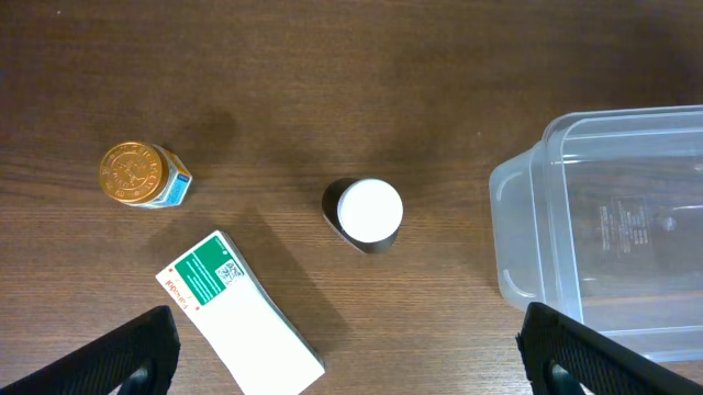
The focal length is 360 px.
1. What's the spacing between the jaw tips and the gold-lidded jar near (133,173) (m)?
~0.188 metres
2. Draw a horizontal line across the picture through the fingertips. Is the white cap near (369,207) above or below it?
above
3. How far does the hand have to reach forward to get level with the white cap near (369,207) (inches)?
~2.9 inches
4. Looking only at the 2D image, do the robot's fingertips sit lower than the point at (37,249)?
yes
